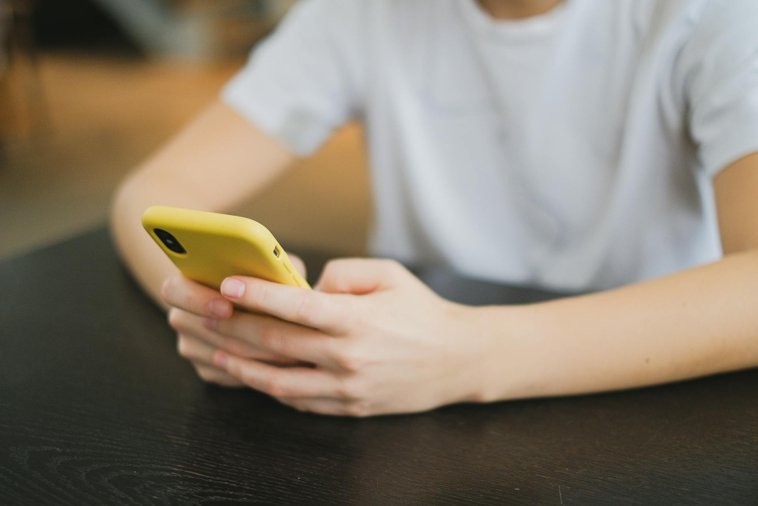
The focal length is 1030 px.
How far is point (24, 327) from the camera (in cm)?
75.5
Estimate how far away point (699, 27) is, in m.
0.76
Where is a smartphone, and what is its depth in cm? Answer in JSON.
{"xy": [219, 246], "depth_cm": 58.1}
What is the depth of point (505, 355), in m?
0.65
